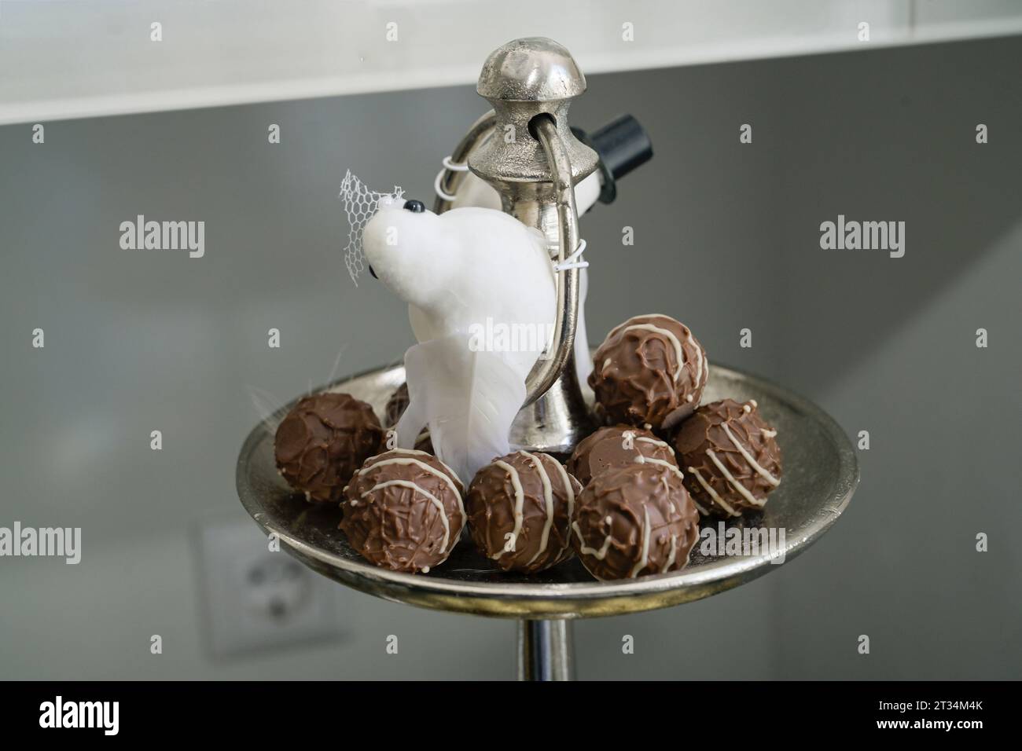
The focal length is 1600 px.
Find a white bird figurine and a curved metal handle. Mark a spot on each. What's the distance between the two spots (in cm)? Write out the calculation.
White bird figurine: at (464, 320), depth: about 46.4 cm
Curved metal handle: at (564, 277), depth: about 46.3 cm
Difference in the image plane: about 3.2 cm
Depth difference = 46.4 - 46.3 = 0.1 cm
Distance = sqrt(difference in the image plane^2 + depth difference^2) = sqrt(3.2^2 + 0.1^2) = 3.2 cm
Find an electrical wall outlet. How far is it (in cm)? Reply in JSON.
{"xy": [259, 591], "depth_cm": 77.1}
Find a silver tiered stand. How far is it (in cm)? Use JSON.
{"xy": [553, 411], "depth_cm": 50.8}
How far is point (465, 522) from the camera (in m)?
0.466
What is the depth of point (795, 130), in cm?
73.9
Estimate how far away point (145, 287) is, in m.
0.732
